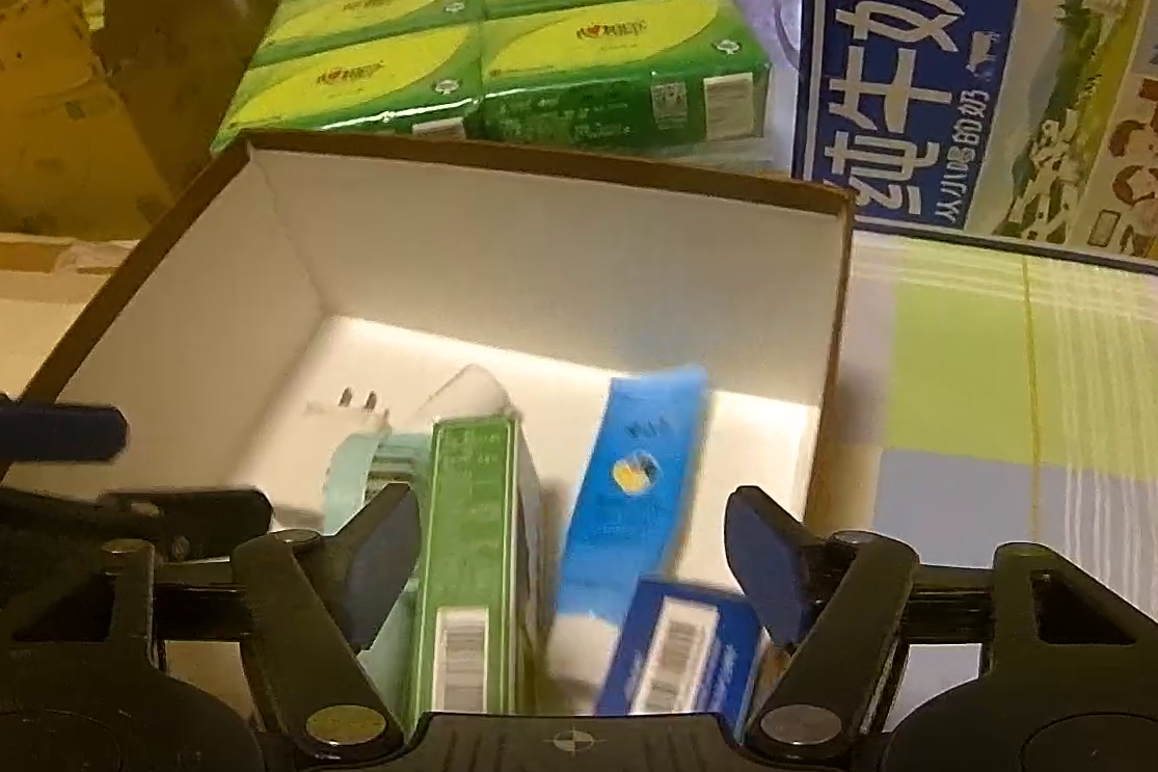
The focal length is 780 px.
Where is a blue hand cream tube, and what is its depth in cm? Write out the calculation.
Location: (640, 470)
Edge pixels: (571, 516), (672, 547)
Size in pixels = √((672 − 571)² + (547 − 516)²) = 106 px
Actual size ≈ 3.9 cm
Depth = focal length × actual size / size in pixels = 780 × 3.9 / 106 = 28.7 cm
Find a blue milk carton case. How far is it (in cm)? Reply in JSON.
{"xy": [1084, 29], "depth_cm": 26.1}
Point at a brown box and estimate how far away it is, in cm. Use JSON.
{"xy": [86, 95], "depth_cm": 81.1}
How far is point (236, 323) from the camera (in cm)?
31.8
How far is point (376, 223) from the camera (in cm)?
31.8
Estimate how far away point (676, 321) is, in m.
0.302
